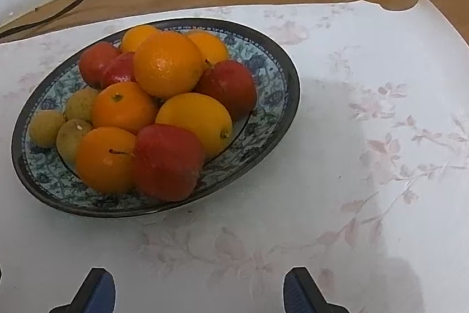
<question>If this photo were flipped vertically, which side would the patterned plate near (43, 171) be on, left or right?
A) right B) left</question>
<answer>B)</answer>
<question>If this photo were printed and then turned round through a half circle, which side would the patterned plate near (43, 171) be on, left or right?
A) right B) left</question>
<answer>A)</answer>
